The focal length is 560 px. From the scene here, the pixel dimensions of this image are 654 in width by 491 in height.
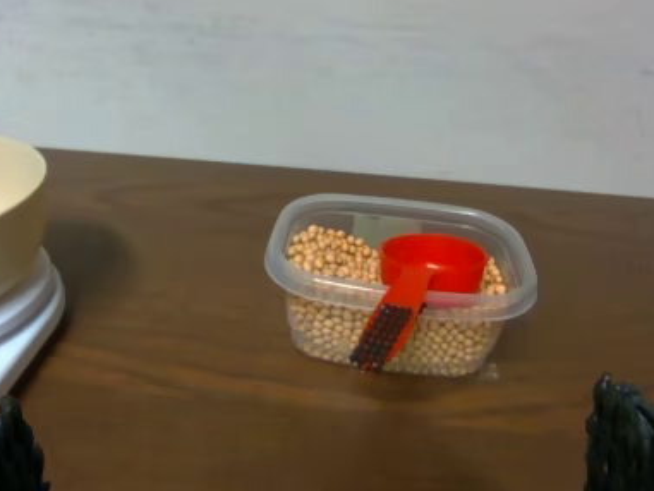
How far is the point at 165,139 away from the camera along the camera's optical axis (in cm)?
61.2

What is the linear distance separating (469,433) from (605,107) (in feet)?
1.349

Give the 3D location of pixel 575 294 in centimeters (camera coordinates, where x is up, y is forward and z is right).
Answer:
(-3.8, 44.4, 19.4)

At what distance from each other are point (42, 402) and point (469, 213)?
0.294 metres

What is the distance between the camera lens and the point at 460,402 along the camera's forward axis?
333mm

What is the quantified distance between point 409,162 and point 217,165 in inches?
8.29

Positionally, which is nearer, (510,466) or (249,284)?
(510,466)

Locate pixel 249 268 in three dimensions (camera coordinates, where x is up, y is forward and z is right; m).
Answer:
(-0.018, 0.441, -0.062)

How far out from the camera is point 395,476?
11.20 inches

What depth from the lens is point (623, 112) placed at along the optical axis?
1.893 ft

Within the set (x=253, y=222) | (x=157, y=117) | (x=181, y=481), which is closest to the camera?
(x=181, y=481)

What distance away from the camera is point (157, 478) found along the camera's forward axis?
27.1 cm

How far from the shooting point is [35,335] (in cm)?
32.3

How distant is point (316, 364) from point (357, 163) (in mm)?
314

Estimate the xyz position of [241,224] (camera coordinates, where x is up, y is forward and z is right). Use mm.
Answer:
(19, 502, -78)

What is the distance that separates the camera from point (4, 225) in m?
0.284

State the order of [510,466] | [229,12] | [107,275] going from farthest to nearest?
1. [229,12]
2. [107,275]
3. [510,466]

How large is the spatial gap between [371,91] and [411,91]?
40 millimetres

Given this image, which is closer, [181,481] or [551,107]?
[181,481]

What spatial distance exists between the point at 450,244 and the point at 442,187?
244 millimetres

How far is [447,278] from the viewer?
0.342m

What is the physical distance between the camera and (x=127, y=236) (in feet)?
1.543

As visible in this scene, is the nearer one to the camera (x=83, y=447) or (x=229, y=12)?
(x=83, y=447)
